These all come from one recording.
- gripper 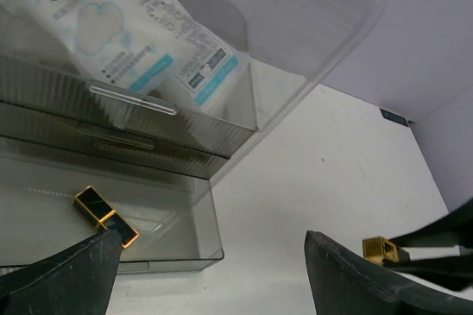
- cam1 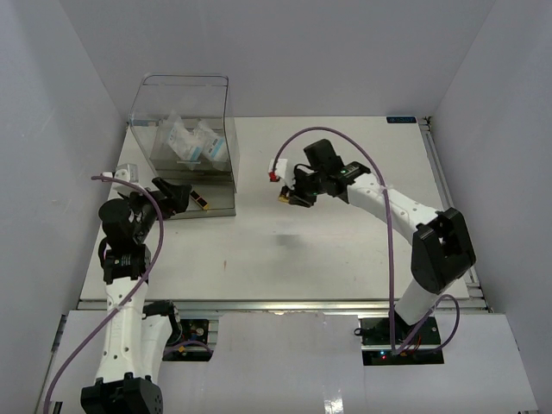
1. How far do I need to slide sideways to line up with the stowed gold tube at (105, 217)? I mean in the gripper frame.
11.9 centimeters to the left
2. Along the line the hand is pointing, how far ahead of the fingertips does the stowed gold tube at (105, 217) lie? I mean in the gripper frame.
Approx. 12.9 centimeters
